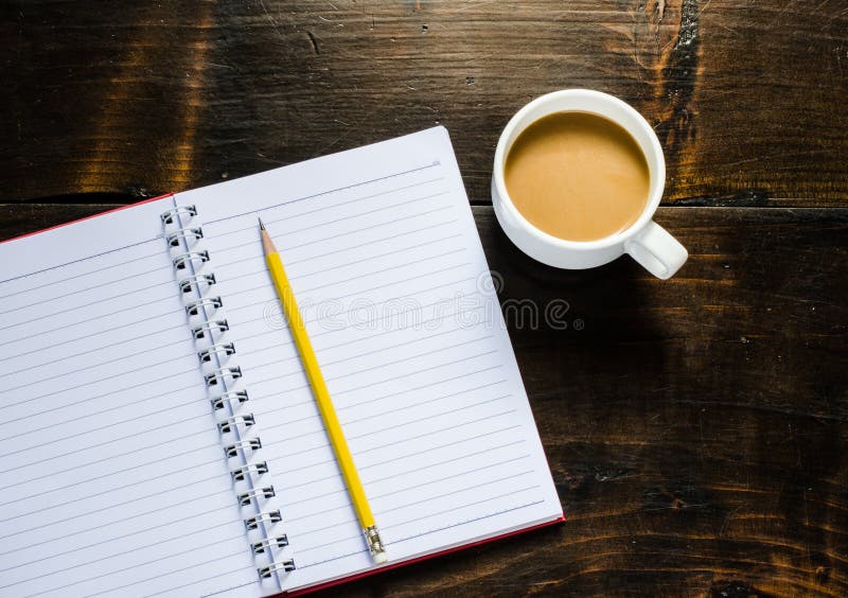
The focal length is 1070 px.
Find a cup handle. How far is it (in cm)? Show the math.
Position in the image: (657, 250)
Endpoints: (634, 235), (681, 265)
Size in pixels = sqrt((681 - 634)**2 + (265 - 235)**2) = 56 px
True size ~ 2.7 cm
Distance = focal length * true size / size in pixels = 1070 * 2.7 / 56 = 51.6 cm
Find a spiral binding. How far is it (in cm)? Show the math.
Position in the image: (227, 392)
Endpoints: (176, 208), (281, 583)
Size in pixels = sqrt((281 - 176)**2 + (583 - 208)**2) = 389 px
True size ~ 20.5 cm
Distance = focal length * true size / size in pixels = 1070 * 20.5 / 389 = 56.4 cm
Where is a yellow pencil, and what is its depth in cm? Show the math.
Position in the image: (322, 398)
Endpoints: (259, 223), (380, 563)
Size in pixels = sqrt((380 - 259)**2 + (563 - 223)**2) = 361 px
True size ~ 18.7 cm
Distance = focal length * true size / size in pixels = 1070 * 18.7 / 361 = 55.4 cm
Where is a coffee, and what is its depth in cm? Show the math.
Position in the image: (578, 176)
Endpoints: (507, 157), (648, 195)
Size in pixels = sqrt((648 - 507)**2 + (195 - 157)**2) = 146 px
True size ~ 7.4 cm
Distance = focal length * true size / size in pixels = 1070 * 7.4 / 146 = 54.2 cm
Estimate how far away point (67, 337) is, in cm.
56.8
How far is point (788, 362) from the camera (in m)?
0.572
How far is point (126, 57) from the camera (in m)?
0.582
